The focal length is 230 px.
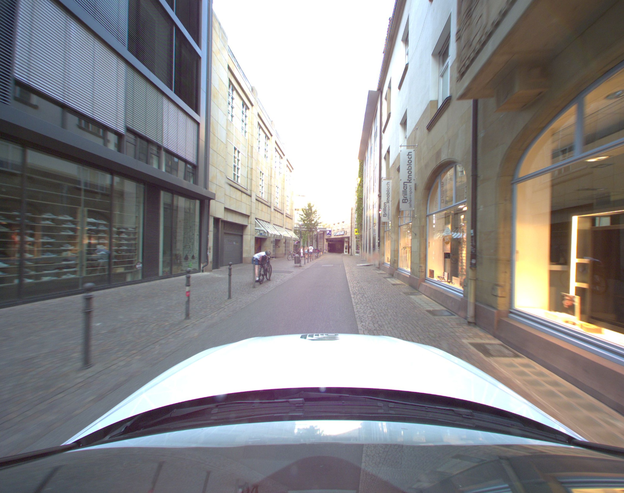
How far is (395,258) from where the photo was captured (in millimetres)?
11643

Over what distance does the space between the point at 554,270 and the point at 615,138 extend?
2.62 metres

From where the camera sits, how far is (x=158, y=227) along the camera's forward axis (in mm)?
9440

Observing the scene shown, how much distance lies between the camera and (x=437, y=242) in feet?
25.5

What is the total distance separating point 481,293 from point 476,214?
146 cm

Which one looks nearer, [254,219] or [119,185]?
[119,185]

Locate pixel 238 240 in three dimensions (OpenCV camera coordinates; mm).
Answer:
(-6168, -348, 18592)

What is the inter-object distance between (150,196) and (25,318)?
566 cm

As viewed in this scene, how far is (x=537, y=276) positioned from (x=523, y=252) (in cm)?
46

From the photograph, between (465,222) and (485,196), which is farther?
(465,222)

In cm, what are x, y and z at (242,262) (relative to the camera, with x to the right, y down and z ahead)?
(-601, 136, 1902)

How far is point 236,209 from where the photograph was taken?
53.9 ft

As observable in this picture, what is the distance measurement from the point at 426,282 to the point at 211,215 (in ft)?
37.6

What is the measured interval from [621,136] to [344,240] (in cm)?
4850

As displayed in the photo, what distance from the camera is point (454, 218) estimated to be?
661cm

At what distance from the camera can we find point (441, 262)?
7732 millimetres

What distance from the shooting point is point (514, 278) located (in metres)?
3.90

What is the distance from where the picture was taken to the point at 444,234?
252 inches

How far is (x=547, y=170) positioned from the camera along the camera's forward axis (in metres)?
3.18

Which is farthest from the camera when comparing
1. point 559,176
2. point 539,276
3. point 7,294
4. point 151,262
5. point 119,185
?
point 151,262

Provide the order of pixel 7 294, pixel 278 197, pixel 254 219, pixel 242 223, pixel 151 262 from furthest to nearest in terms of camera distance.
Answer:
pixel 278 197
pixel 254 219
pixel 242 223
pixel 151 262
pixel 7 294

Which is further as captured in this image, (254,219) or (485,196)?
(254,219)

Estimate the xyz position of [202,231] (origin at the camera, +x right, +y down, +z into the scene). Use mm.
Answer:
(-6021, -722, 12310)
